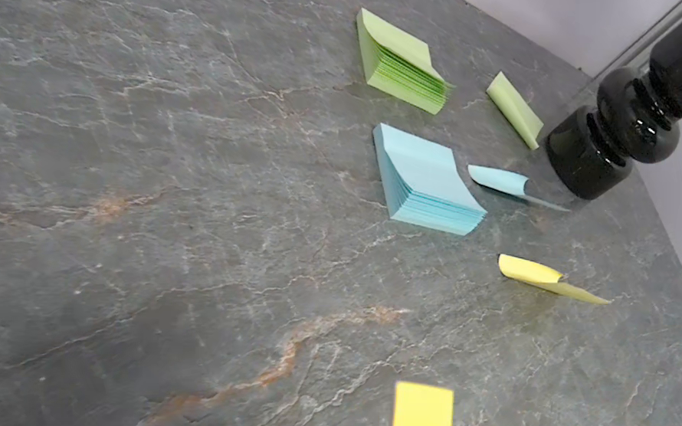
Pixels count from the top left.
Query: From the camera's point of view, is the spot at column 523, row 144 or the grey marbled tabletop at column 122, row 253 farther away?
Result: The spot at column 523, row 144.
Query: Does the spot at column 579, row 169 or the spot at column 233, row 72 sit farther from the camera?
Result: The spot at column 579, row 169 is deeper.
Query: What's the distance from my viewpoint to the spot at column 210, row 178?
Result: It's roughly 12.3 inches from the lens.
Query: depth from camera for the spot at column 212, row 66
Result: Roughly 14.2 inches from the viewpoint.
